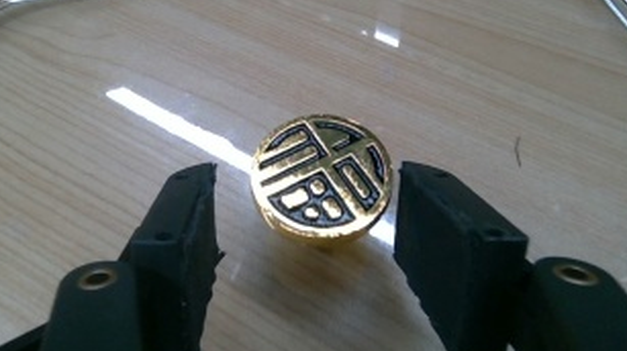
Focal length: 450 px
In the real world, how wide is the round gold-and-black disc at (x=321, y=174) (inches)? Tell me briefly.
The span of the round gold-and-black disc at (x=321, y=174) from edge to edge is 1.2 in.

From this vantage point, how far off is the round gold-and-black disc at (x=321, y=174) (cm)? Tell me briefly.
In camera coordinates, the round gold-and-black disc at (x=321, y=174) has a depth of 10.3 cm.

